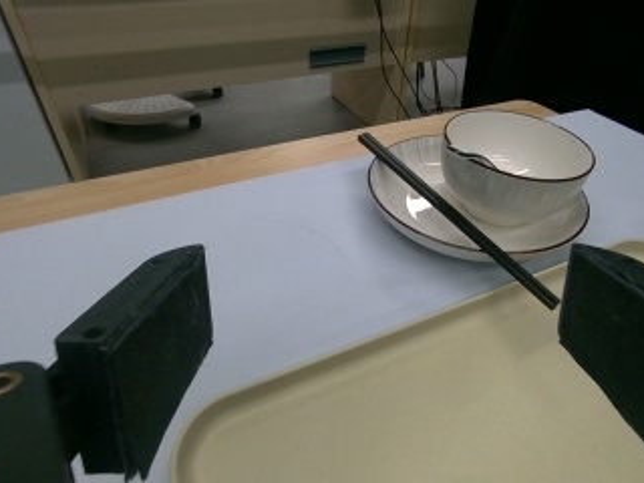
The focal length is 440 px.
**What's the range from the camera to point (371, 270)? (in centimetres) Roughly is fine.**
~32 centimetres

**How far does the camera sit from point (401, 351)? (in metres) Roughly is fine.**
~0.26 metres

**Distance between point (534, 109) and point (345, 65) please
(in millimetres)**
~1004 millimetres

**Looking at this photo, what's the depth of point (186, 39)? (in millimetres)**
~1252 millimetres

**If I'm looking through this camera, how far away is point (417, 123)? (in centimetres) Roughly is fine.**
~58 centimetres

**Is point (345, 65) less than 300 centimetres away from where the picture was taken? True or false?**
true

